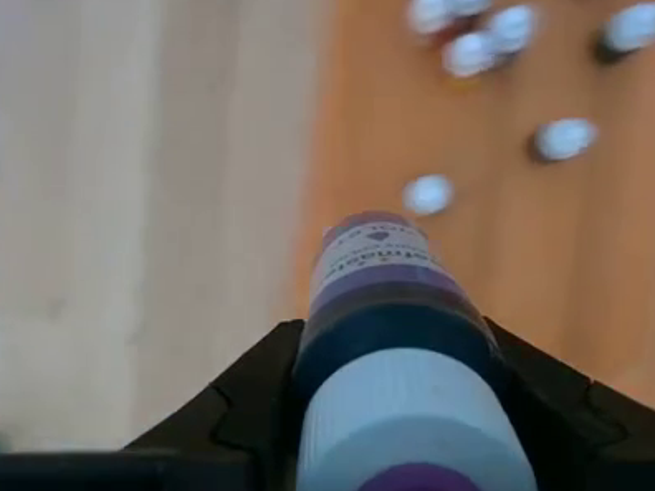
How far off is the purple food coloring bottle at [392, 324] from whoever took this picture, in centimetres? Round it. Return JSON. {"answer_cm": 7}
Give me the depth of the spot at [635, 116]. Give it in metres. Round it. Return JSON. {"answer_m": 0.27}
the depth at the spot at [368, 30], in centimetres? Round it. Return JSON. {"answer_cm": 28}
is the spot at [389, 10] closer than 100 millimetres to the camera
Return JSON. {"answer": false}
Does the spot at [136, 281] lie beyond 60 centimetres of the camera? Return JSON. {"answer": false}
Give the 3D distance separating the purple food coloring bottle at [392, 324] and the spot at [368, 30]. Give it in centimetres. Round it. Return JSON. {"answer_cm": 24}
